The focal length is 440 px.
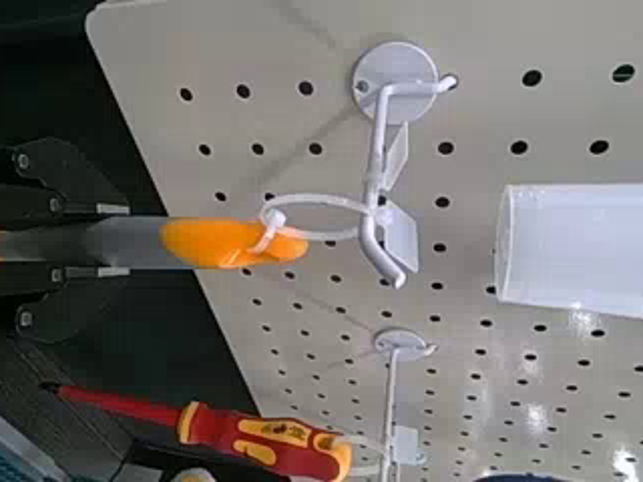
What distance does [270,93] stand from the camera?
18.9 centimetres

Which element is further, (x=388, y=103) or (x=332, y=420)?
(x=332, y=420)

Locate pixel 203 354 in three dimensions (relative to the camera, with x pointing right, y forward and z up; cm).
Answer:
(-10.7, 39.1, -10.3)

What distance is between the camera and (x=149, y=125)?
0.705 ft

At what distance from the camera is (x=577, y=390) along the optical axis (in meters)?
0.282

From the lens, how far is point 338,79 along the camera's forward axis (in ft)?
0.586

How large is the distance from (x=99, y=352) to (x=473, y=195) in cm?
39.8

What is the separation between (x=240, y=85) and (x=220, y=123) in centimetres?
2.3

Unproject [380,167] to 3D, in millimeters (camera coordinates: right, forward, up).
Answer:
(17, 131, 22)

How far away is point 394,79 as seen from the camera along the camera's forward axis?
0.170 metres

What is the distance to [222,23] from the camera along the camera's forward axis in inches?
6.82

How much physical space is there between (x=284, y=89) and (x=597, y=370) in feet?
0.798

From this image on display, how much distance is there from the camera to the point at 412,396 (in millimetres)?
330

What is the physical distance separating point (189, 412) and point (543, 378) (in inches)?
8.80

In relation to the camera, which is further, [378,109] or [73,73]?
[73,73]

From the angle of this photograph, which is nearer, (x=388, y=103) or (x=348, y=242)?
(x=388, y=103)

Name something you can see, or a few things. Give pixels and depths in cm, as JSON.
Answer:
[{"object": "screwdriver", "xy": [264, 438], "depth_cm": 24.6}]

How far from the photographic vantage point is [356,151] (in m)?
0.200
